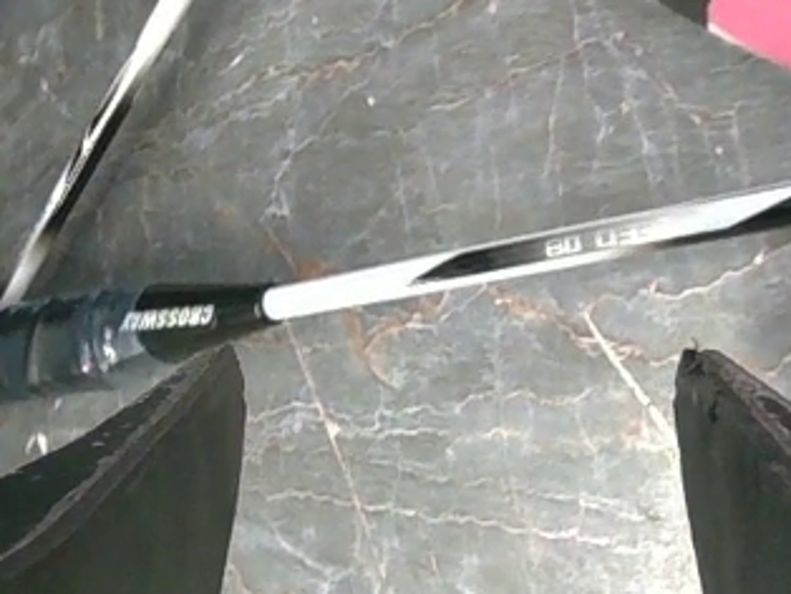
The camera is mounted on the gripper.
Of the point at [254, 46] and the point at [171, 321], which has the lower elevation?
the point at [254, 46]

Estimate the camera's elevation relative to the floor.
191 millimeters

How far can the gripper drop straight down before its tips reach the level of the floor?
73 millimeters

